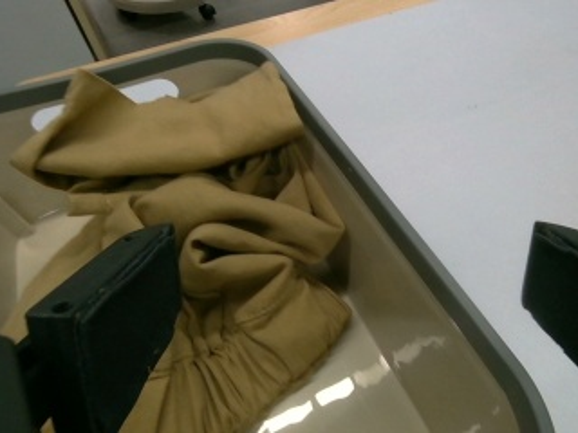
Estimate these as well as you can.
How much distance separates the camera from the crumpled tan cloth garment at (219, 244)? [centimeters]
about 18 cm
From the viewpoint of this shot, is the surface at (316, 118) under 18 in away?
yes
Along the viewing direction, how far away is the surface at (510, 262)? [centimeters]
about 24 cm
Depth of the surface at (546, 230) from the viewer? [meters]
about 0.08 m
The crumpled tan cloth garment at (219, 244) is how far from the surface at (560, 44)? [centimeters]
about 42 cm
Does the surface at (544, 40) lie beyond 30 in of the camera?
no
